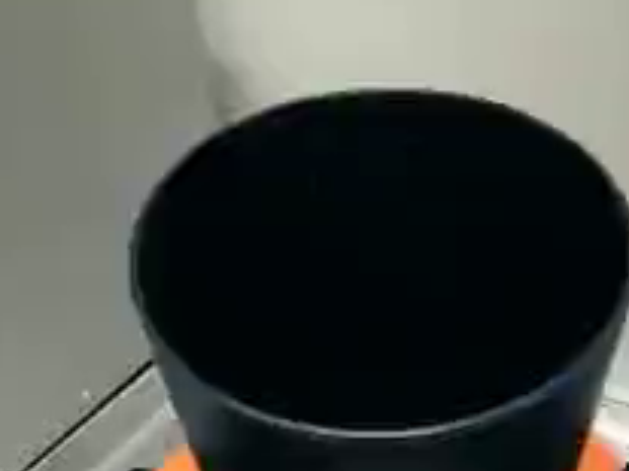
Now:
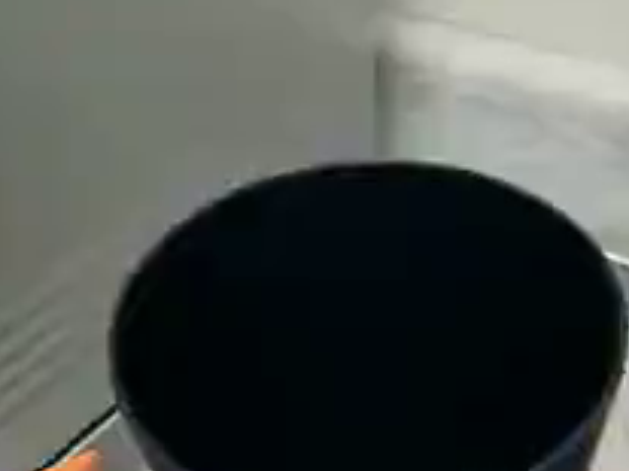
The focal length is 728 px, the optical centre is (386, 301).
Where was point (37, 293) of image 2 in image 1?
[22, 356]
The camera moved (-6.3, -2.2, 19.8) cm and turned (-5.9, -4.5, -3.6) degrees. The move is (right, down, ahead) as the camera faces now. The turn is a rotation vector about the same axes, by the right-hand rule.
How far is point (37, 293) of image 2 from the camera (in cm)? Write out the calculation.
Same point in image 1: (22, 356)
Lens distortion: small
Without the rotation = (22, 356) rotated by (5.9, 4.5, 3.6) degrees = (91, 260)
Disparity in x = 91 - 37 = 54 px
Pixels from centre = 91 - 386 = -295 px
Depth = (focal length · move right - pixels from centre · move ahead) / disparity = (728 · (-6.3) - (-295) · 19.8) / 54 = (-4586.4 - (-5841)) / 54 = 1254.6 / 54 = 23.2 cm
